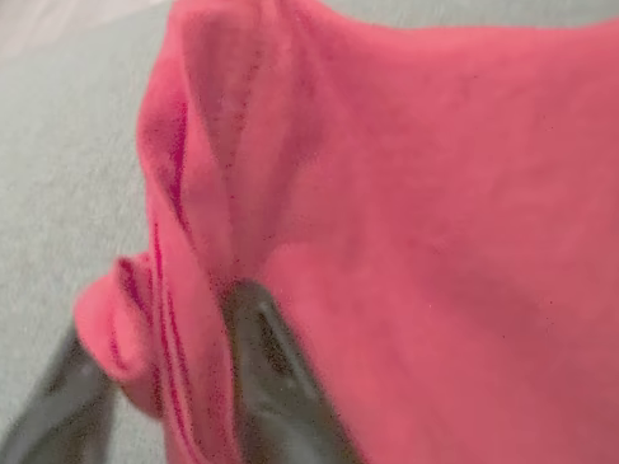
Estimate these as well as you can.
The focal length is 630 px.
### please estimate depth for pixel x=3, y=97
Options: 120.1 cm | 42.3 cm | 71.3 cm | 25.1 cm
42.3 cm

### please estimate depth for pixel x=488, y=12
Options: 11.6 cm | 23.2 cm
23.2 cm

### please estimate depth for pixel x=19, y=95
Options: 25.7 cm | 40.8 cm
40.8 cm

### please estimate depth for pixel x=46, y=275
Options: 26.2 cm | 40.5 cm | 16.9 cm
26.2 cm

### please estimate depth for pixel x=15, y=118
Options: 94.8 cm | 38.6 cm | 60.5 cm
38.6 cm

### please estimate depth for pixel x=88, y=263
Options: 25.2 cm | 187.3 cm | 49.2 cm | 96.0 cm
25.2 cm

